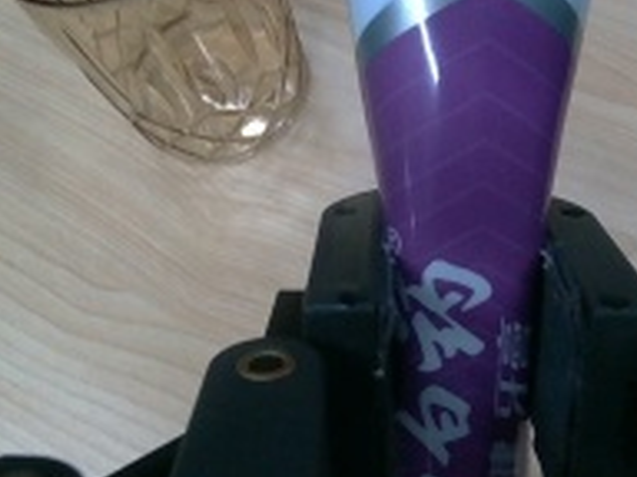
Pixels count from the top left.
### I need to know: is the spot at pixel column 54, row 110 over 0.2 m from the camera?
yep

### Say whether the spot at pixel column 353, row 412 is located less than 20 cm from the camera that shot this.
yep

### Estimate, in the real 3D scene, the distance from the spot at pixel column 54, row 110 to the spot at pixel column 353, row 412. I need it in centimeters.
Somewhere around 26.3 cm.

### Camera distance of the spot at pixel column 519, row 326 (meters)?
The spot at pixel column 519, row 326 sits about 0.085 m away.

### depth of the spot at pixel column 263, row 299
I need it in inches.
Approximately 10.2 in.

